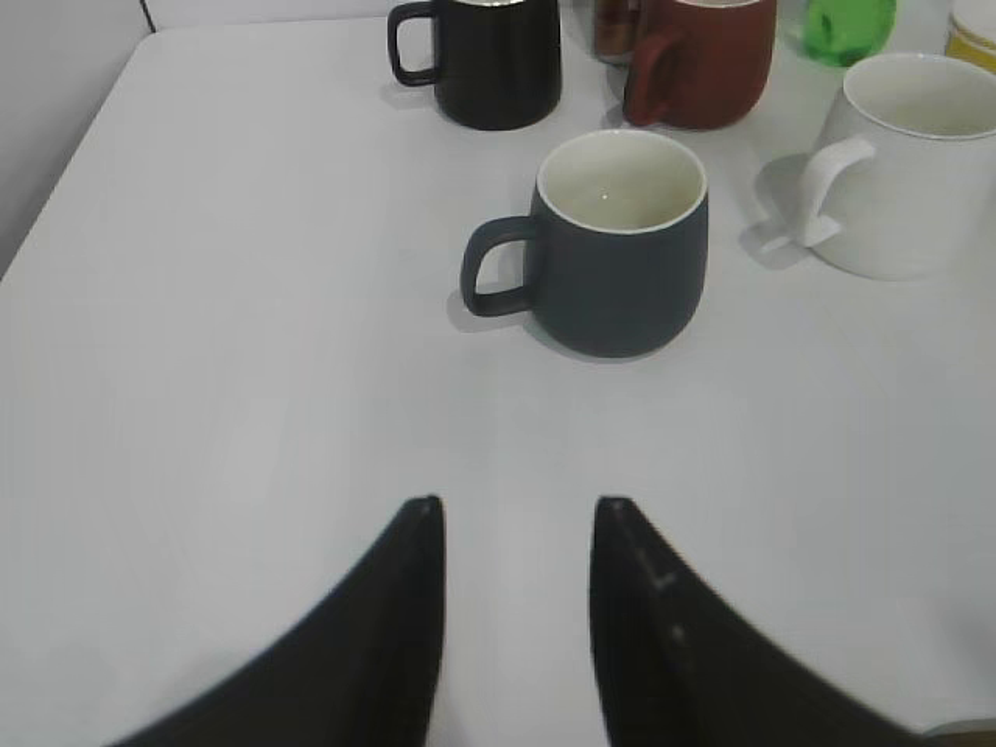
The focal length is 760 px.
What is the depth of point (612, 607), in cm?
9.9
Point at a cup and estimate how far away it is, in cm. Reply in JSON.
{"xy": [613, 232], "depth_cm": 31.6}
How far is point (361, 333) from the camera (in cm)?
39.4
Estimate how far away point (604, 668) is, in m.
0.105
